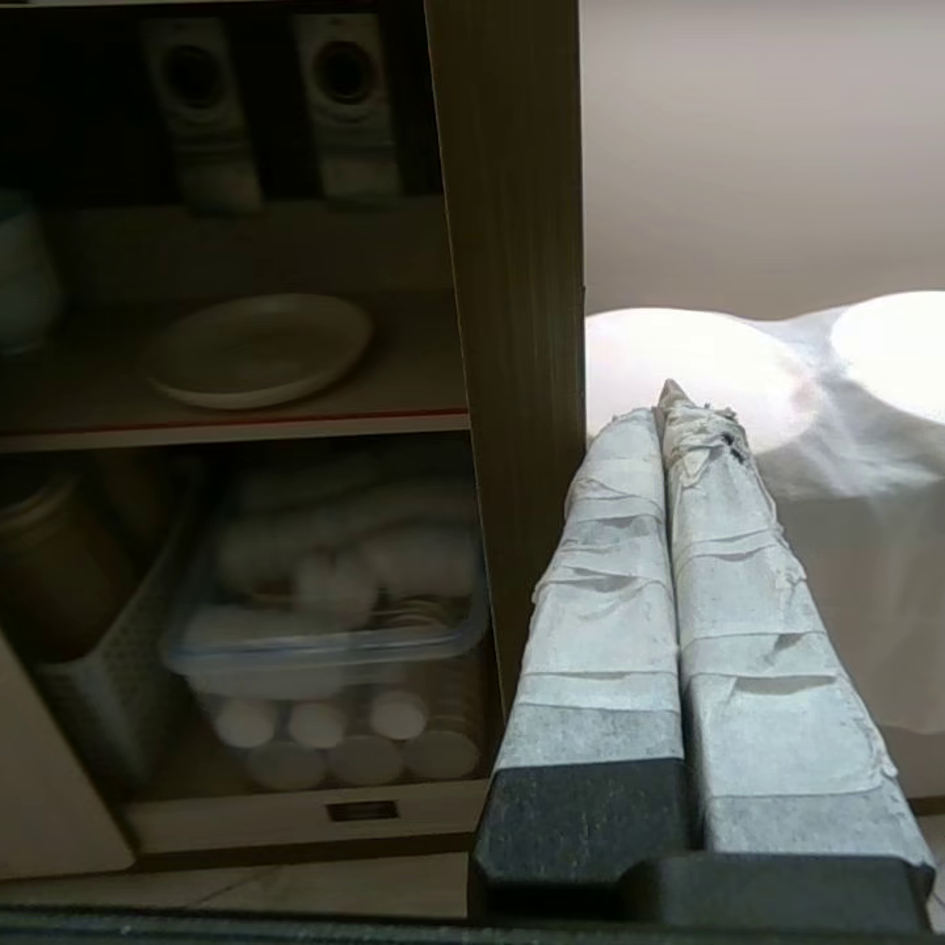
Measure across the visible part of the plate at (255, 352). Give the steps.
Actual size: about 19.9 cm
Edges: (143, 373), (372, 331)
Size in the image = sqrt((372 - 143)^2 + (373 - 331)^2) = 233 px
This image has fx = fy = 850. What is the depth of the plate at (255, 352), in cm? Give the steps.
Depth = focal length * actual size / size in the image = 850 * 19.9 / 233 = 72.6 cm
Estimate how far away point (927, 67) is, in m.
0.804
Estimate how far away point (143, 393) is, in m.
0.732
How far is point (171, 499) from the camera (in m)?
0.961
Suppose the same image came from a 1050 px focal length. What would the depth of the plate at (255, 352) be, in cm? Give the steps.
Depth = focal length * actual size / size in the image = 1050 * 19.9 / 233 = 89.7 cm
